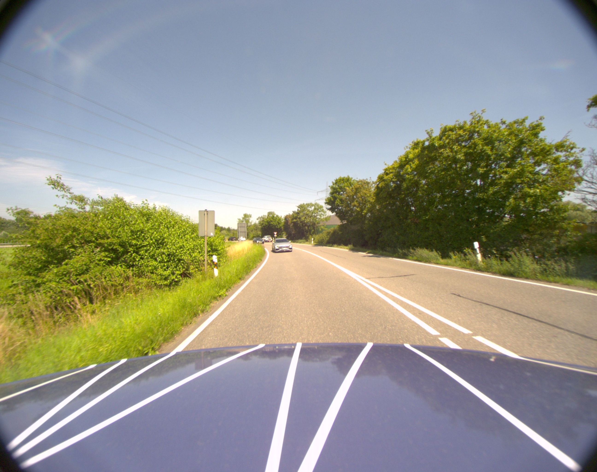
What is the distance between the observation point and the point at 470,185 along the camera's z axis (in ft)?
36.4

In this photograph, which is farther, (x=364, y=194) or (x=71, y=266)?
(x=364, y=194)

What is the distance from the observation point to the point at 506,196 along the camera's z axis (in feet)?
28.6

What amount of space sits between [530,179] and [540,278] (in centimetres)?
489

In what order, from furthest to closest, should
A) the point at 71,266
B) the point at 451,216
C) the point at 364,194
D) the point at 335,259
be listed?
the point at 364,194
the point at 335,259
the point at 451,216
the point at 71,266

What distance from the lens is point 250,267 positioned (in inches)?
413

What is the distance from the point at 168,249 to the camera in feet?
26.6

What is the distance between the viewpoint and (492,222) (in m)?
9.25

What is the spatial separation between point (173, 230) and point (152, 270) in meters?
2.48

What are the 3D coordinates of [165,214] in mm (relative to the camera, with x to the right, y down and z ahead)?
(-5477, -953, 8549)

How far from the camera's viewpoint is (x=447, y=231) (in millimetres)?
11455

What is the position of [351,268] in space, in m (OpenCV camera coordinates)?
(2.44, 1.44, 9.92)

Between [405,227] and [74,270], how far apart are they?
1655 centimetres

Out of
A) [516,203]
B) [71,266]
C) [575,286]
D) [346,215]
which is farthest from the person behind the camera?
[346,215]

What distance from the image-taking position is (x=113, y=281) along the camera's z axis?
17.0 feet

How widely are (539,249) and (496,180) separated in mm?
4004

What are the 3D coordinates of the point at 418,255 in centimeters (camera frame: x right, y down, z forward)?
(596, 84, 1052)

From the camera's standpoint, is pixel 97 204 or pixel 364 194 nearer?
pixel 97 204

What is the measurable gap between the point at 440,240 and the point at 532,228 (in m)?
3.58

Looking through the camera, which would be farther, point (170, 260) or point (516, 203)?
point (516, 203)

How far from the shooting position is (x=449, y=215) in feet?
35.7

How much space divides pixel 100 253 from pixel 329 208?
24998 millimetres

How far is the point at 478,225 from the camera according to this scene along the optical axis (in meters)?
9.97
